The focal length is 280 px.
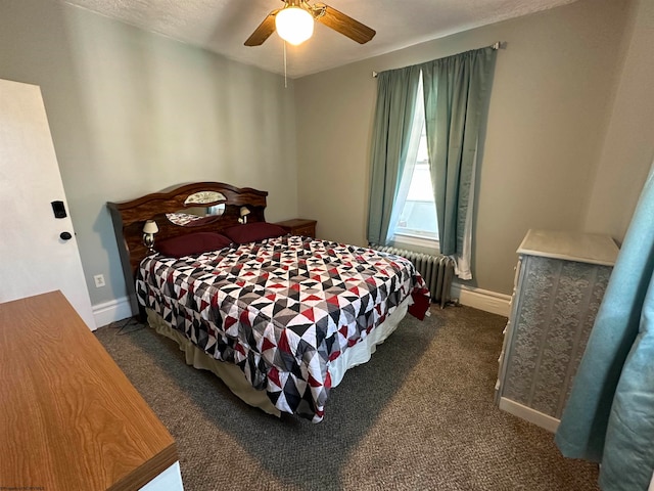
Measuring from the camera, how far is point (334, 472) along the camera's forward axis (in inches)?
52.6

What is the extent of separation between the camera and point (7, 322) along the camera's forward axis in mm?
1003

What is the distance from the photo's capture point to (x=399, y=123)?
2.95 m

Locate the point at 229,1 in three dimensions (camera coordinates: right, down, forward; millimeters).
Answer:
(-726, -1814, 2080)

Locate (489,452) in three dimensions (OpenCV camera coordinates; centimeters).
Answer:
(84, 106, 143)

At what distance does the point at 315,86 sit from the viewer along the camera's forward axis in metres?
3.62

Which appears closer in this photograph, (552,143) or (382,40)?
(552,143)

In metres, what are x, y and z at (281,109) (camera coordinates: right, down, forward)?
(-0.61, -1.82, 3.75)

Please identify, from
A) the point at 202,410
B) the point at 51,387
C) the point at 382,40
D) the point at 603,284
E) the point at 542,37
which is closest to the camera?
the point at 51,387

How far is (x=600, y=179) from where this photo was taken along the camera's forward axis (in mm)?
1985

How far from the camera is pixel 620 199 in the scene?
169 cm

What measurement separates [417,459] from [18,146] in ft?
10.4

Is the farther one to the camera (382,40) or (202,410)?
(382,40)

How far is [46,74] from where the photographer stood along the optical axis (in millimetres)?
2109

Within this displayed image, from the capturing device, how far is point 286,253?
2572 mm

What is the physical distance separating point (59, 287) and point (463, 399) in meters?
3.07

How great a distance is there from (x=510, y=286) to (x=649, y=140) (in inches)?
61.4

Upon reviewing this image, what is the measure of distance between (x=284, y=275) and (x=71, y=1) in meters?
2.62

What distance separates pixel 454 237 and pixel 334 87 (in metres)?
2.30

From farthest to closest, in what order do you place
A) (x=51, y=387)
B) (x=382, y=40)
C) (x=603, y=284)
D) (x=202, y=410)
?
1. (x=382, y=40)
2. (x=202, y=410)
3. (x=603, y=284)
4. (x=51, y=387)

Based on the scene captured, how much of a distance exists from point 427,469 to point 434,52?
329 centimetres

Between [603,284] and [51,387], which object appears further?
[603,284]

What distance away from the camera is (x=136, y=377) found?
1.95 metres
